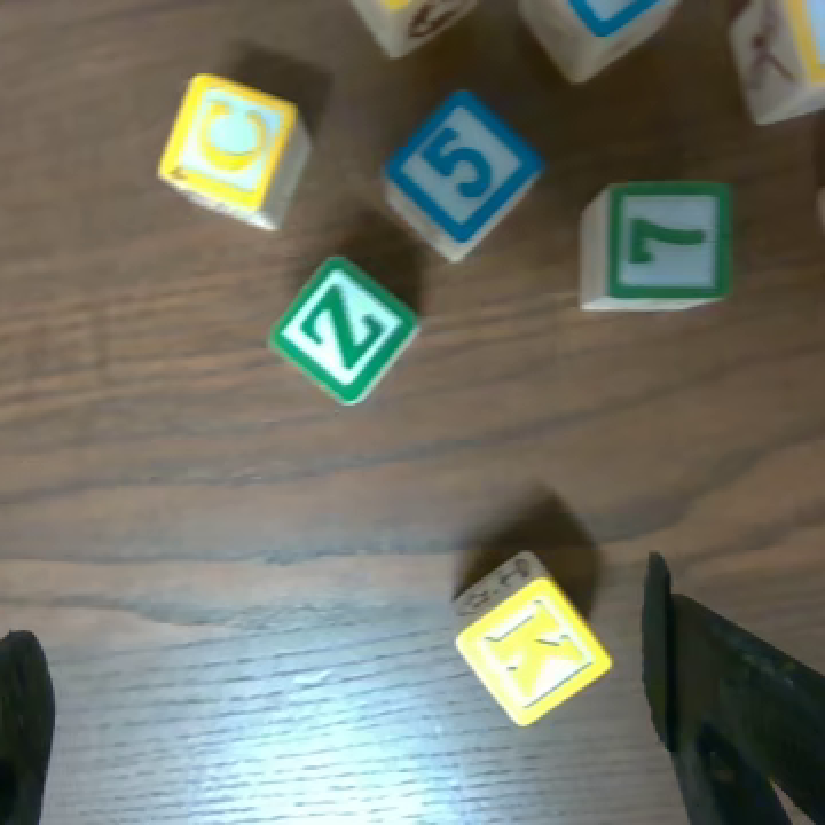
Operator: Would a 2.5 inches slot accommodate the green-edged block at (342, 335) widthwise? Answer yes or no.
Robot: yes
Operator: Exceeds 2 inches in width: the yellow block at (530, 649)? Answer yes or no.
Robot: no
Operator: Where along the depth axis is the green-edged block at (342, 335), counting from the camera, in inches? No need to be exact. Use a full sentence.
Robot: The green-edged block at (342, 335) lies at roughly 8 inches from the camera.
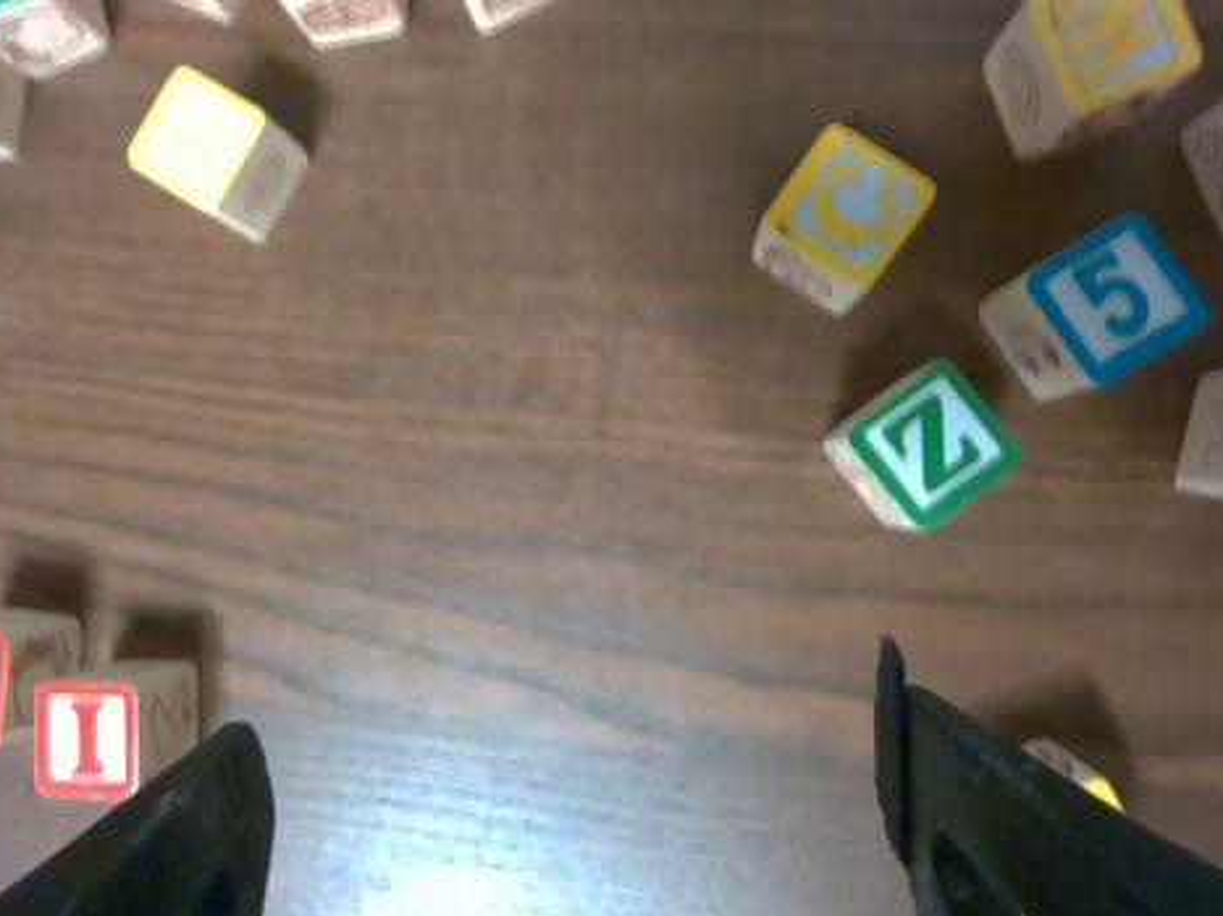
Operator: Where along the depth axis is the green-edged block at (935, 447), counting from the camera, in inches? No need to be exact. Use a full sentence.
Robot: The green-edged block at (935, 447) lies at roughly 8 inches from the camera.
